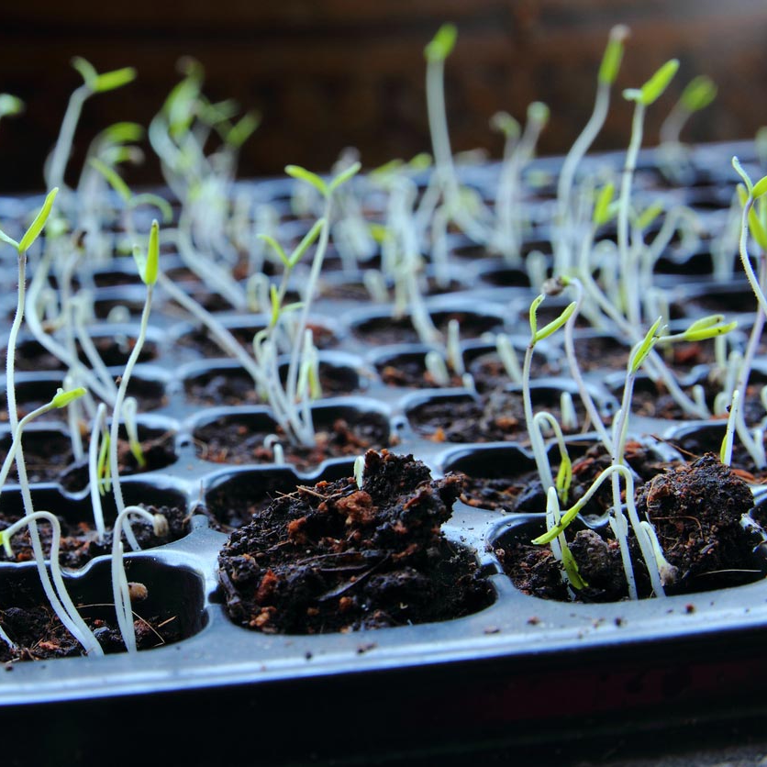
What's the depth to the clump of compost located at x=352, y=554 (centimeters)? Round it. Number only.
21

